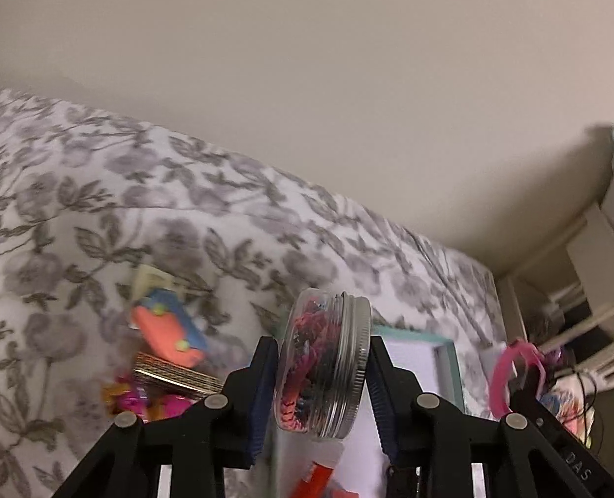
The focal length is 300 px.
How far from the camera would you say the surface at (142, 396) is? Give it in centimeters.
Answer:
18.4 centimeters
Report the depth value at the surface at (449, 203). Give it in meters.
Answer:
0.485 meters
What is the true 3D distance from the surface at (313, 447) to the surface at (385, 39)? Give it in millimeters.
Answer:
467 millimeters
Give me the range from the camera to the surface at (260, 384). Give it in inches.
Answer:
3.3 inches
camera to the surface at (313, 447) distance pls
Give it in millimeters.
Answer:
233 millimeters
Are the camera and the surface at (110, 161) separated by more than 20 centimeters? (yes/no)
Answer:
Yes
